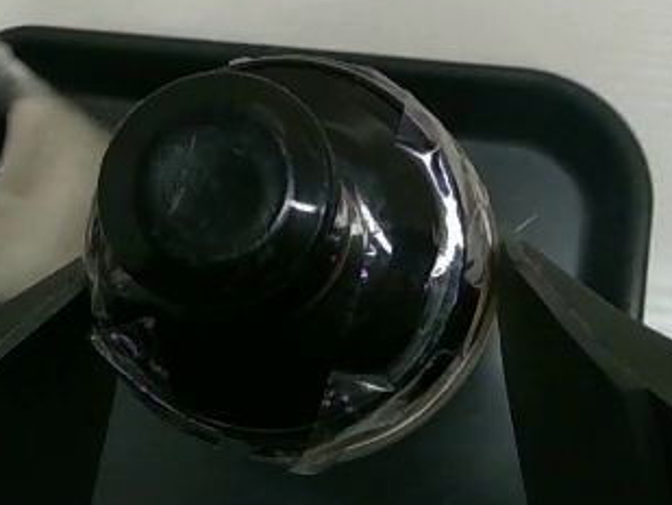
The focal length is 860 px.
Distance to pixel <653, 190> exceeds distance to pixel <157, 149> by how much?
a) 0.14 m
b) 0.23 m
a
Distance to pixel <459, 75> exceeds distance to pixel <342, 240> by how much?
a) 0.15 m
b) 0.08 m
a
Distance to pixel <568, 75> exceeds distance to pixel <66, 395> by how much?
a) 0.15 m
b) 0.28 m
a
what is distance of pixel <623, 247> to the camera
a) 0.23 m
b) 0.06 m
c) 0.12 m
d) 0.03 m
a
